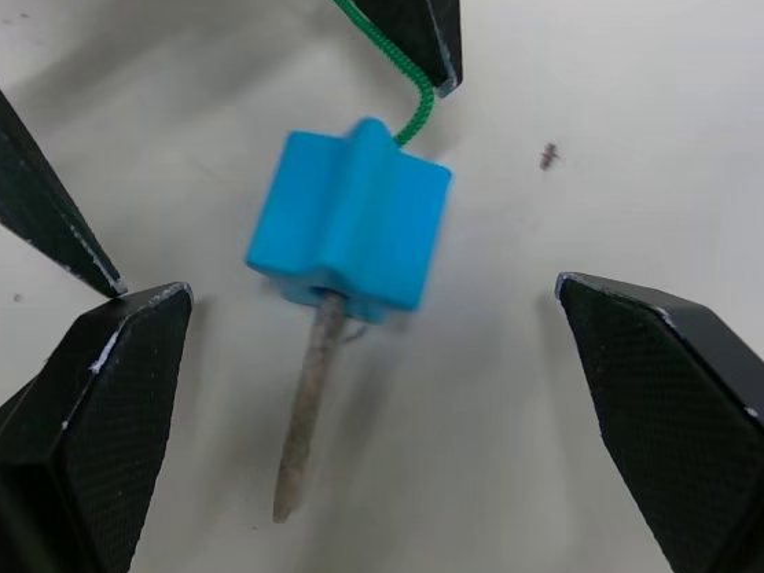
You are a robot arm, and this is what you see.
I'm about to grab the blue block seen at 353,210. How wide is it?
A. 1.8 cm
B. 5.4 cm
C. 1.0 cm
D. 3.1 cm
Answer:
D
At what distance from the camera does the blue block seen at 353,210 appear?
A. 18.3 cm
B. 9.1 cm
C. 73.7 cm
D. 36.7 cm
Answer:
B
